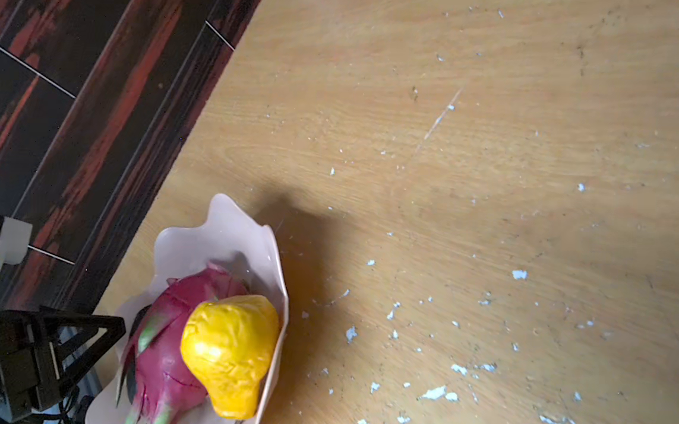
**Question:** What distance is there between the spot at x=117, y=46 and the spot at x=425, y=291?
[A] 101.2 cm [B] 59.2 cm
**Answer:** B

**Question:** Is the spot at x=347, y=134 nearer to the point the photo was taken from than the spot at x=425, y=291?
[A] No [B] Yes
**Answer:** A

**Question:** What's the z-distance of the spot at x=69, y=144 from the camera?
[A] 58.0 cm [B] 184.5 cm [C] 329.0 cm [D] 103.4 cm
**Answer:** A

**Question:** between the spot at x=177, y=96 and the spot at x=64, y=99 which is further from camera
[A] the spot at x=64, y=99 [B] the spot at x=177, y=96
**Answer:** B

